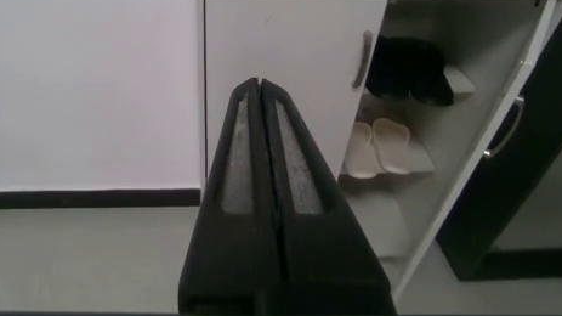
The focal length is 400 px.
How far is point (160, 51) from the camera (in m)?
0.780
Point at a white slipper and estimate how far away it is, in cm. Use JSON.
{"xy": [391, 133], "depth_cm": 81.4}
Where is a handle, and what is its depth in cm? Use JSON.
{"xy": [367, 33], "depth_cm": 49.9}
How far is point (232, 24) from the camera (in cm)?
47.7
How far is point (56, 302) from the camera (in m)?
0.874
